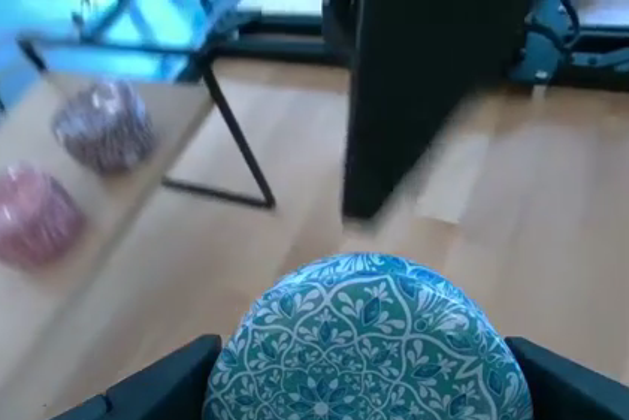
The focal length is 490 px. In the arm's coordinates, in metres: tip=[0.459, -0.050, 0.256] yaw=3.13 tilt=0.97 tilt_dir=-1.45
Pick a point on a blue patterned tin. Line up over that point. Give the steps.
Blue patterned tin: at (368, 395)
Going straight down, the gripper lands at: (358, 358)
Gap right in the picture: about 0.003 m
Gap up in the picture: about -0.017 m
Picture right, in the arm's axes = (cos(yaw), sin(yaw)) = (cos(3.13), sin(3.13)) = (-1.000, 0.012)
Picture up, in the arm's axes = (-sin(yaw), cos(yaw)) = (-0.012, -1.000)
Move = gap right * picture right + gap up * picture up = 0.003 * (-1.000, 0.012) + (-0.017) * (-0.012, -1.000) = (-0.003, 0.017) m
New position = tip + move = (0.459, -0.050) + (-0.003, 0.017) = (0.456, -0.033) m
Length of the move = sqrt((-0.003)^2 + 0.017^2) = 0.017 m
Lined up to begin with (within 0.02 m)? 0.017 < 0.02, so yes
